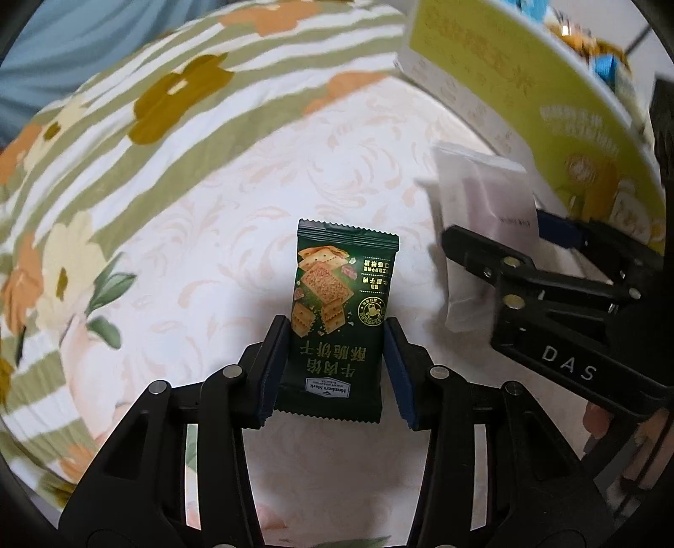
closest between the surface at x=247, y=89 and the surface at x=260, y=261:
The surface at x=260, y=261.
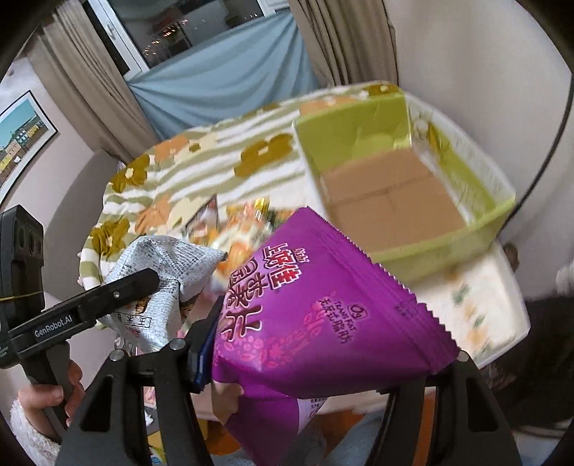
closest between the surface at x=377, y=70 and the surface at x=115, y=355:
The surface at x=115, y=355.
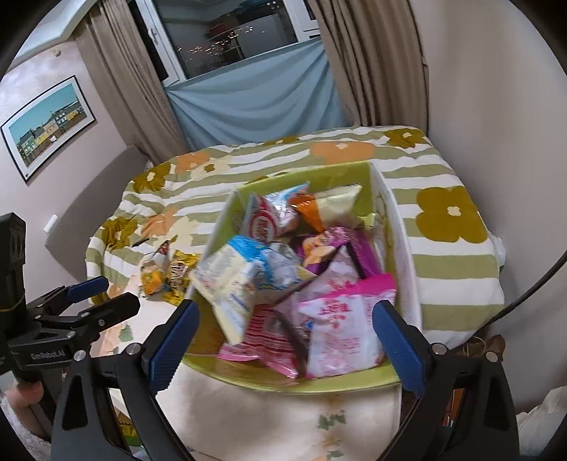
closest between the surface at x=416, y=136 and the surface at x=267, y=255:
The surface at x=267, y=255.
